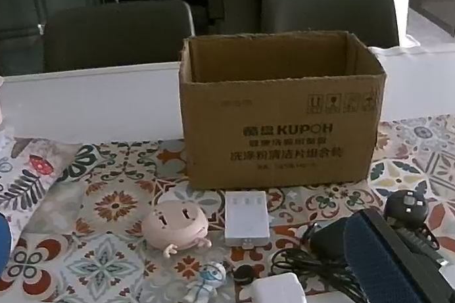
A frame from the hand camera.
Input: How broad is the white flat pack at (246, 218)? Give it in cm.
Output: 5.1 cm wide.
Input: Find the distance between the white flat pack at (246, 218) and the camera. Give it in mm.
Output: 431 mm, roughly.
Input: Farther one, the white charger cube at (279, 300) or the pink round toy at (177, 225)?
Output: The pink round toy is further.
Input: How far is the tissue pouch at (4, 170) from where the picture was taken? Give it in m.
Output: I'd estimate 0.469 m.
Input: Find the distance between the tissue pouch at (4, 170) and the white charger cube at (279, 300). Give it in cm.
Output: The distance is about 35.2 cm.
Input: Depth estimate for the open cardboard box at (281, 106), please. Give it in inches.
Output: Estimated at 16.9 in.
